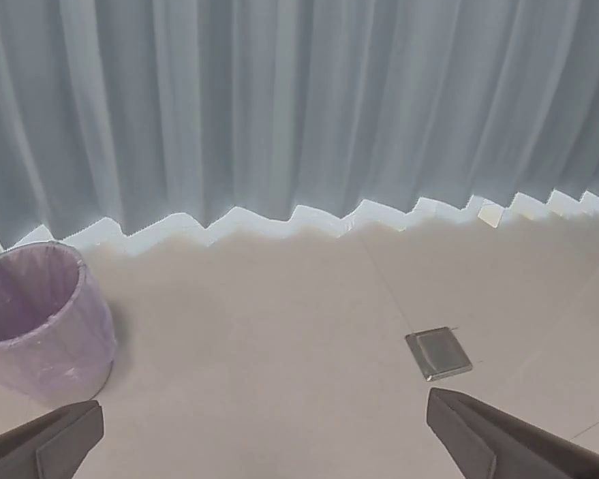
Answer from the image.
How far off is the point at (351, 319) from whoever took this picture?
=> About 73.4 cm from the camera.
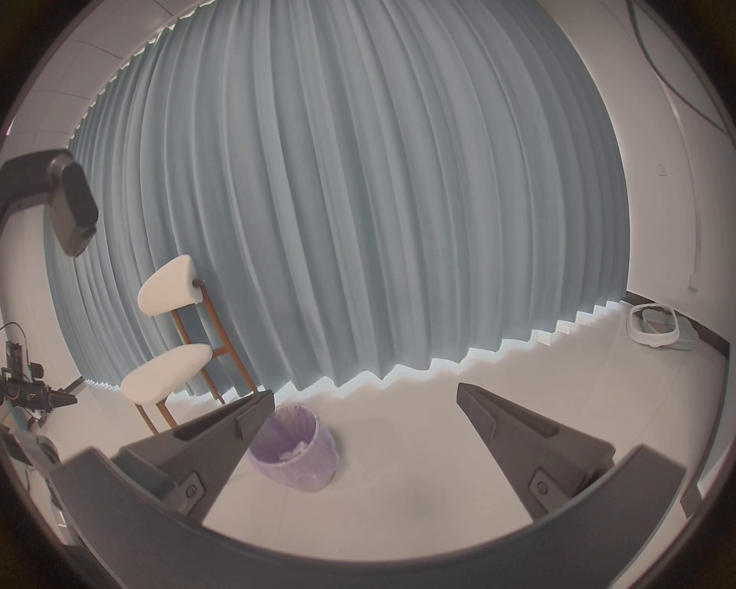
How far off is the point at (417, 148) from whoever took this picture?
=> About 59.6 cm from the camera.
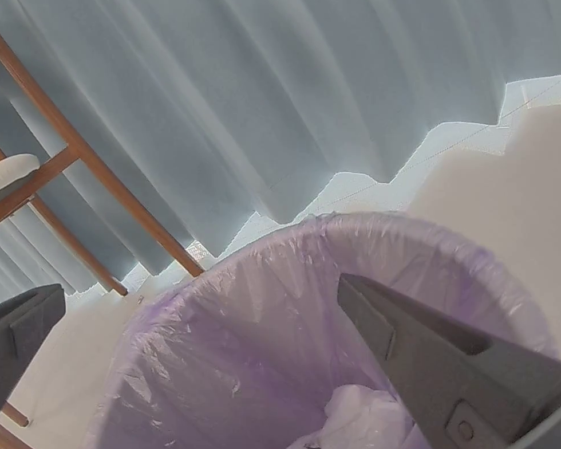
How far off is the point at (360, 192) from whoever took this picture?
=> About 56.9 cm from the camera.
